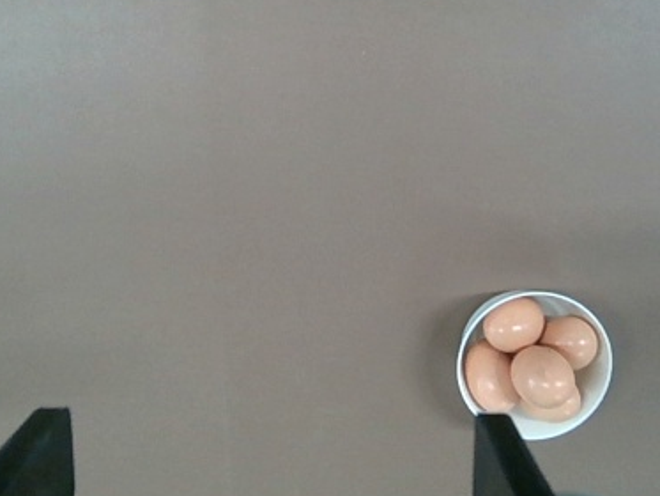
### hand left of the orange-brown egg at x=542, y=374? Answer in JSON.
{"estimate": true}

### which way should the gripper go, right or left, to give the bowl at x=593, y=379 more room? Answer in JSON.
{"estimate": "left"}

